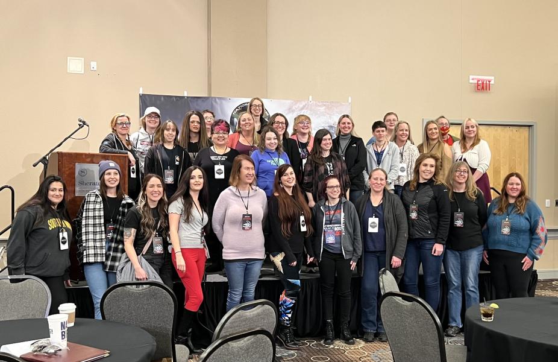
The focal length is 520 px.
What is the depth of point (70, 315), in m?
2.389
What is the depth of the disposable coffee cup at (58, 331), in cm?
211.9
